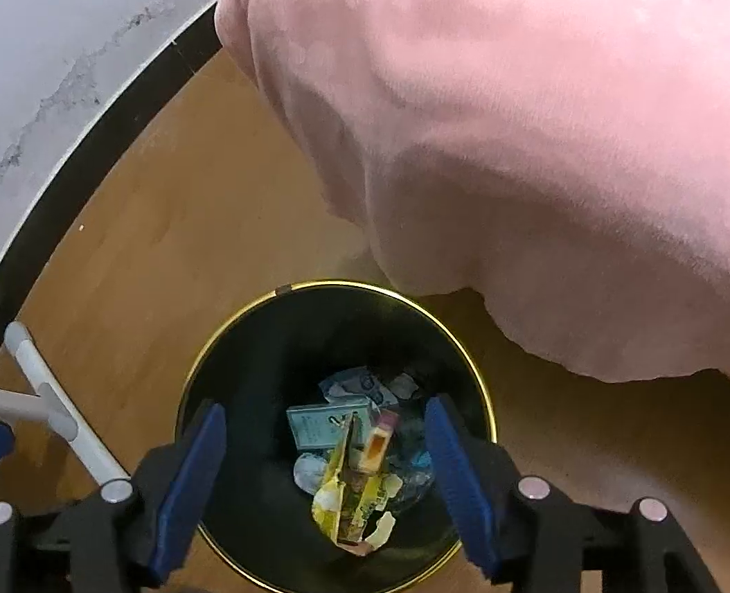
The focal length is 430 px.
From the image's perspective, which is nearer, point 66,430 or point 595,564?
point 595,564

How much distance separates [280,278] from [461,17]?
0.47 metres

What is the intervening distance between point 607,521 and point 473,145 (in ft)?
0.51

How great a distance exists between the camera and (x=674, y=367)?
0.720 ft

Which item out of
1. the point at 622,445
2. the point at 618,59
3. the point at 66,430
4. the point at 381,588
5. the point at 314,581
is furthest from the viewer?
the point at 66,430

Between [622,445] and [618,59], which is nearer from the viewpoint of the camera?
[618,59]

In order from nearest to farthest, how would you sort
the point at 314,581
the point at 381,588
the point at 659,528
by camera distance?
the point at 659,528 < the point at 381,588 < the point at 314,581

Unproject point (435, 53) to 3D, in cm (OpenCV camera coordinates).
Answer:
(3.5, -11.4, 17.6)

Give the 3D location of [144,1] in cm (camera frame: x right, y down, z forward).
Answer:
(-40.5, -57.2, 58.8)

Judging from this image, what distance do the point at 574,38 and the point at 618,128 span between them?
0.05 meters

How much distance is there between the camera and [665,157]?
5.28 inches

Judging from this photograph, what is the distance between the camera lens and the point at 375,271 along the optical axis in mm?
573

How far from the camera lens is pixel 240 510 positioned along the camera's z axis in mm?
339

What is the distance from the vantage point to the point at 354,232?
0.60 m

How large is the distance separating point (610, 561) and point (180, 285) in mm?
654

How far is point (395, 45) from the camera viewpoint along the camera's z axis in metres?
0.19

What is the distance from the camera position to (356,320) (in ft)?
1.26

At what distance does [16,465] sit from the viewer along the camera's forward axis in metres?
0.57

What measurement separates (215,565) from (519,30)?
2.151ft

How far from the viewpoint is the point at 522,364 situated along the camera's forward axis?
48.5 cm

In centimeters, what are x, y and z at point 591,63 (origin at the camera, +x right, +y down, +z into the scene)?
(10.1, -10.1, 14.6)

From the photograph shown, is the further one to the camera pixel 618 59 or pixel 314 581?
pixel 314 581

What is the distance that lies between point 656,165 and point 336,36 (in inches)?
7.01
